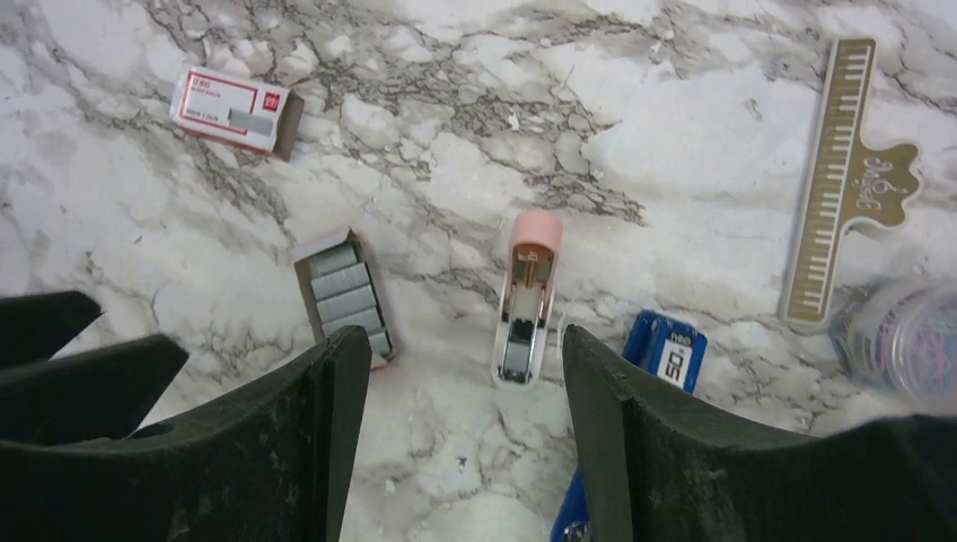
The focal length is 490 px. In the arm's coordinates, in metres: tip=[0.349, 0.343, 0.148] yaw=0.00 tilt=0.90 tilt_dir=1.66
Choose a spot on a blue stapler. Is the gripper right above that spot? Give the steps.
Blue stapler: at (666, 344)
Spot straight below the gripper: (498, 314)
Gap right in the picture: about 0.083 m
Gap up in the picture: about -0.013 m
Picture right, in the arm's axes = (cos(yaw), sin(yaw)) = (cos(0.00), sin(0.00)) = (1.000, 0.000)
Picture up, in the arm's axes = (-sin(yaw), cos(yaw)) = (0.000, 1.000)
Move = gap right * picture right + gap up * picture up = 0.083 * (1.000, 0.000) + (-0.013) * (0.000, 1.000) = (0.083, -0.013) m
Goal = tip + move = (0.349, 0.343) + (0.083, -0.013) = (0.432, 0.330) m
Length of the move = sqrt(0.083^2 + (-0.013)^2) = 0.084 m
Lined up (within 0.02 m)? 0.084 >= 0.02, so no
